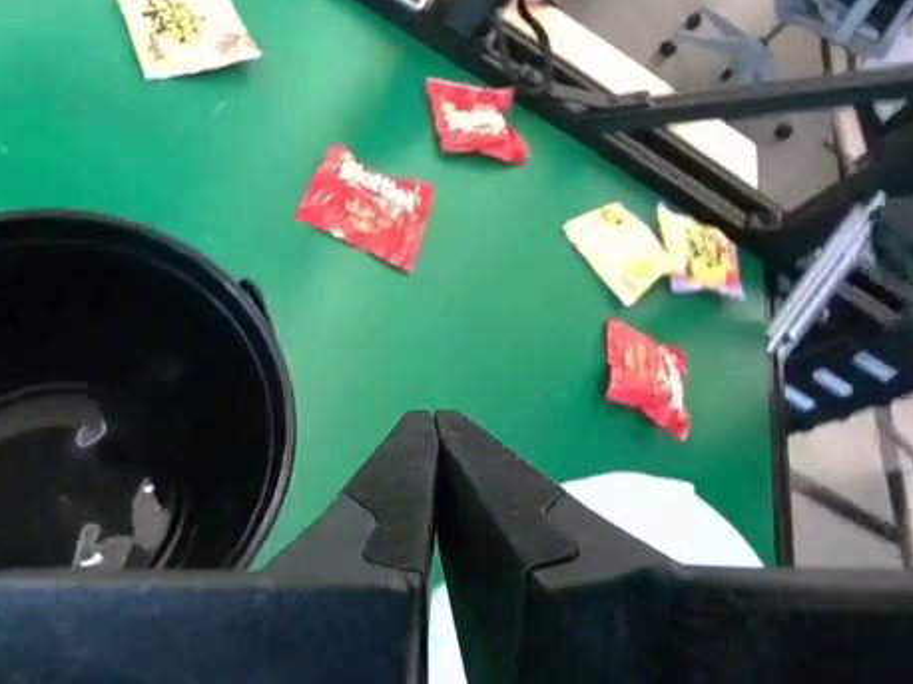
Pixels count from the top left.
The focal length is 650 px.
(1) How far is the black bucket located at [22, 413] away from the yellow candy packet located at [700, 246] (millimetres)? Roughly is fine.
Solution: approximately 508 mm
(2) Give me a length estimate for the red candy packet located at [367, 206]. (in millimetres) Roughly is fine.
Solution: approximately 82 mm
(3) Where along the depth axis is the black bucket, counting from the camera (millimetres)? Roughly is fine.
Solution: approximately 288 mm
